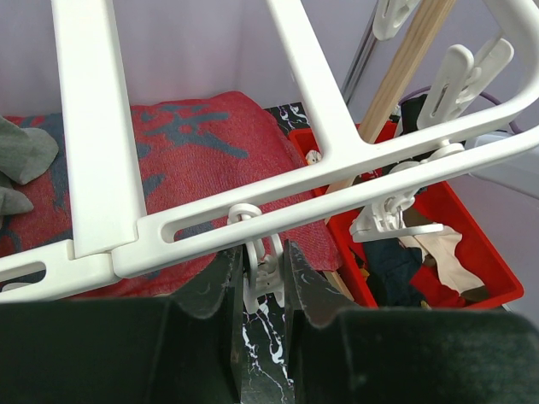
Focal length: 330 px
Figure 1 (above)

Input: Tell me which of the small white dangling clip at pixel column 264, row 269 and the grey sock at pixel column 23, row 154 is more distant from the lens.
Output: grey sock
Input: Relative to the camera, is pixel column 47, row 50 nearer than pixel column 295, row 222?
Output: no
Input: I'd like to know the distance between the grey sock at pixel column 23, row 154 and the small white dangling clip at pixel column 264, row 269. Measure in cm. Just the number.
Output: 41
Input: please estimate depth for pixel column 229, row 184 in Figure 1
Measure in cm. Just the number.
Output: 48
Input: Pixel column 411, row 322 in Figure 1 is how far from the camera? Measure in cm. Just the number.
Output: 3
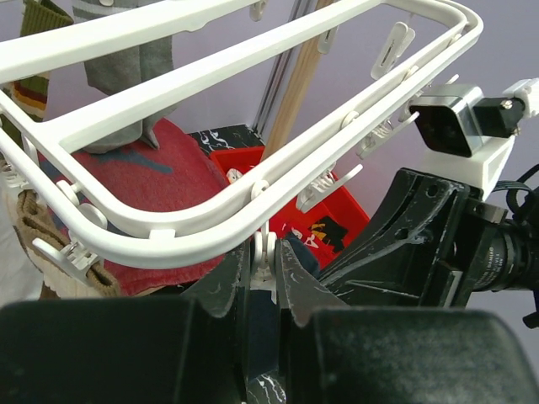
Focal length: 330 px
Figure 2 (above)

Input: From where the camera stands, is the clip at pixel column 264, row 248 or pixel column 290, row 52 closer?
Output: clip at pixel column 264, row 248
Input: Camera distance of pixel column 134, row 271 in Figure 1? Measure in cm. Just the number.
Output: 11
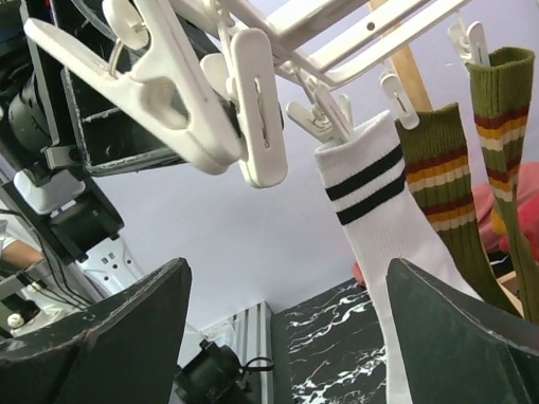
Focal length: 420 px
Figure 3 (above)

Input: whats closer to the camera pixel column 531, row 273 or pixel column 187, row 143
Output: pixel column 187, row 143
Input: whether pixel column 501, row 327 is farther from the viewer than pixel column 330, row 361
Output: no
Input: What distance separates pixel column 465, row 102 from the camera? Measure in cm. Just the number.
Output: 77
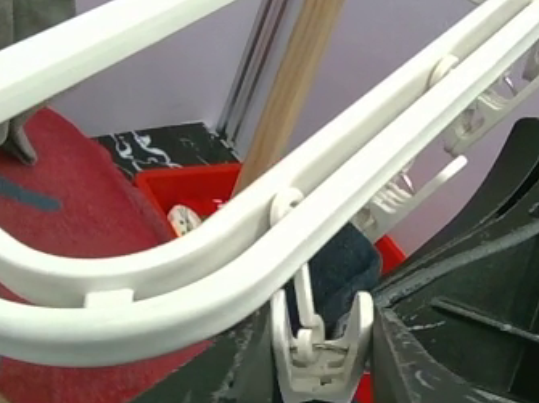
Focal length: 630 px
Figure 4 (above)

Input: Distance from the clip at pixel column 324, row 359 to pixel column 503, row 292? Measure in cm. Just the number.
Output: 8
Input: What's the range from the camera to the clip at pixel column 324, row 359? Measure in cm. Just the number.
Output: 14
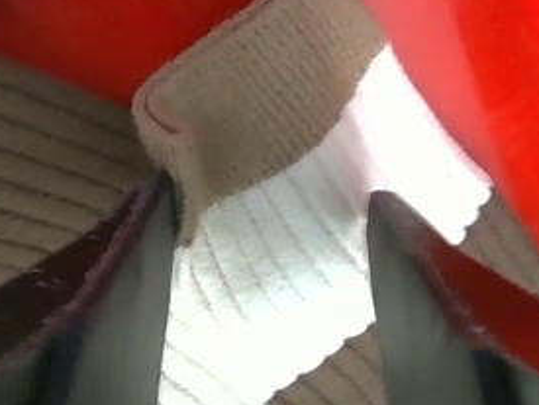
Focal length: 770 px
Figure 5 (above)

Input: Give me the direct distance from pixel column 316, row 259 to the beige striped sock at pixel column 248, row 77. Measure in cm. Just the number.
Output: 4
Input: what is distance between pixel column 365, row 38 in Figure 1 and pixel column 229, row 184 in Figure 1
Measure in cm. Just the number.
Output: 55
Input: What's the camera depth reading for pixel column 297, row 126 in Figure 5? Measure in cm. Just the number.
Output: 15
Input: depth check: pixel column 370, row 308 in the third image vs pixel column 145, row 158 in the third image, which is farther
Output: pixel column 370, row 308 in the third image
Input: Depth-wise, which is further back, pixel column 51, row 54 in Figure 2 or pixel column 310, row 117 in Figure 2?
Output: pixel column 310, row 117 in Figure 2
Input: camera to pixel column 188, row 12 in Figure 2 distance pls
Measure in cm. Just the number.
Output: 23
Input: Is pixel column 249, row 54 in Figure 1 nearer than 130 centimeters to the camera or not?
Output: yes
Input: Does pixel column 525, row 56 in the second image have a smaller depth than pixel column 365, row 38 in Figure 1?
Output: yes
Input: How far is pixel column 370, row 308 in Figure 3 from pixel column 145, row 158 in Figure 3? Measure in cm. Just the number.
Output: 60
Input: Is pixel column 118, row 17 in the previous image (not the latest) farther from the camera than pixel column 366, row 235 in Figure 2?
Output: no
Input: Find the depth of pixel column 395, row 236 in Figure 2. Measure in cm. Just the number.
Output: 21
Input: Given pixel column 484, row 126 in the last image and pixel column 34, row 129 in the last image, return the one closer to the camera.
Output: pixel column 34, row 129 in the last image
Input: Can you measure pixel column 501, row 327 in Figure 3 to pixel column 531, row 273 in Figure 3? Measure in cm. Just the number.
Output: 40
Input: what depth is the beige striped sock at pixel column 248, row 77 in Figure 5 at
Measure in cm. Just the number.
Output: 14
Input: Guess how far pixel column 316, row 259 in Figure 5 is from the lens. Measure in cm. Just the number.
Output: 16
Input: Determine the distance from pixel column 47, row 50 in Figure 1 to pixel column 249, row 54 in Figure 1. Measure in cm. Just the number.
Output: 35
